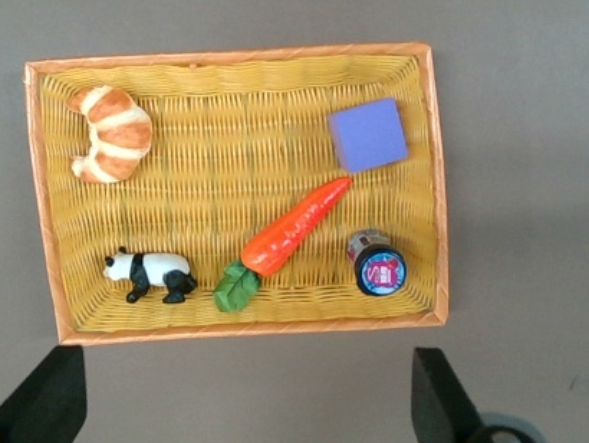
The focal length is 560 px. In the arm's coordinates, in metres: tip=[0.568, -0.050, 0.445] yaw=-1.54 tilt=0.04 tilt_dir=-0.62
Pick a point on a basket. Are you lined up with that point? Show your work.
Basket: at (242, 148)
Where the gripper would land: (265, 204)
Offset right in the picture: about -0.023 m
Offset up in the picture: about 0.061 m
Picture right, in the arm's axes = (cos(yaw), sin(yaw)) = (cos(-1.54), sin(-1.54)) = (0.031, -1.000)
Picture up, in the arm's axes = (-sin(yaw), cos(yaw)) = (1.000, 0.031)
Move = offset right * picture right + offset up * picture up = -0.023 * (0.031, -1.000) + 0.061 * (1.000, 0.031) = (0.060, 0.025) m
New position = tip + move = (0.568, -0.050) + (0.060, 0.025) = (0.628, -0.025) m
Distance to move = sqrt(0.060^2 + 0.025^2) = 0.065 m
Lined up (within 0.02 m)? 0.065 >= 0.02, so no
